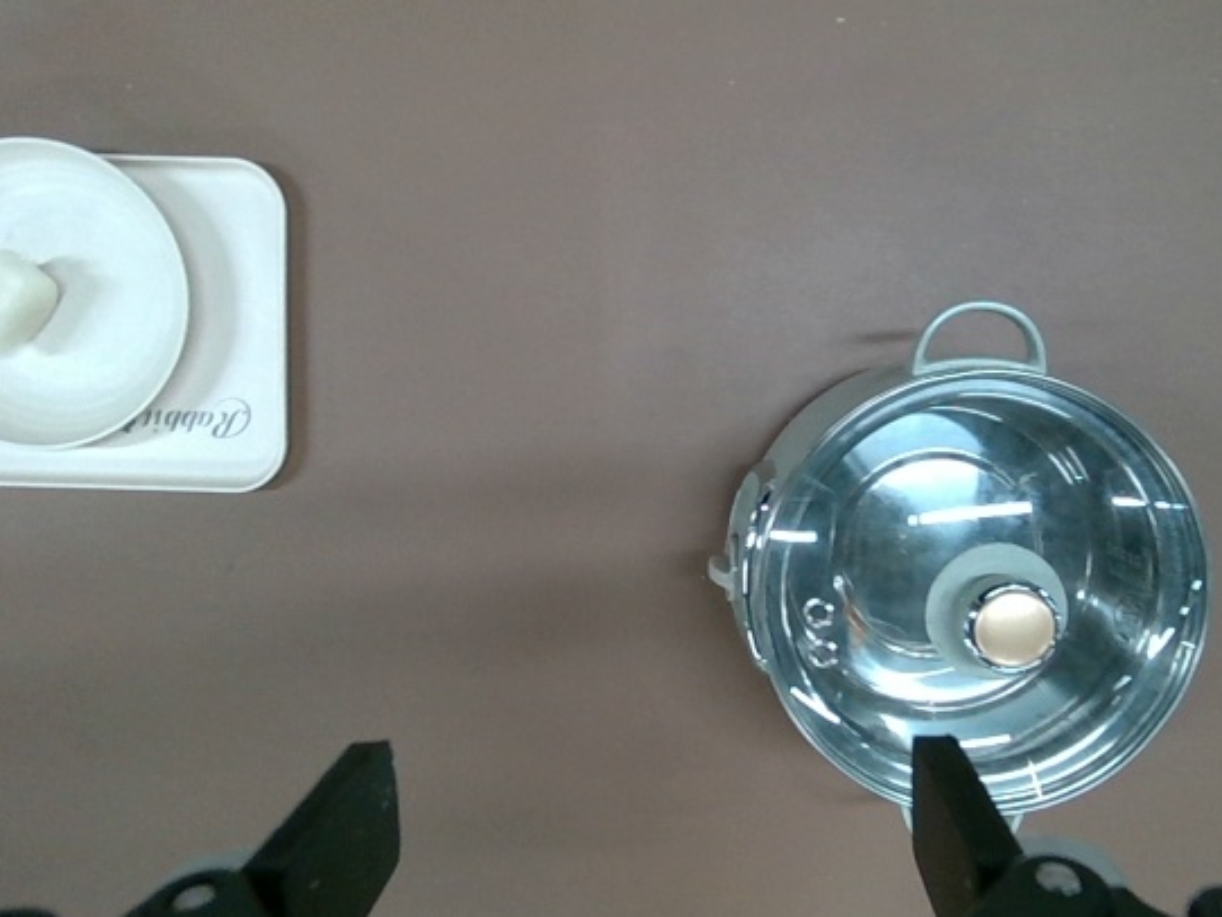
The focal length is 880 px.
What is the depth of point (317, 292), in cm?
57.9
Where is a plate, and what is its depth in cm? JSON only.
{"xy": [62, 206], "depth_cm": 57.0}
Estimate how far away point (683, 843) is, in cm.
60.9
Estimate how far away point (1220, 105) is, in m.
0.57
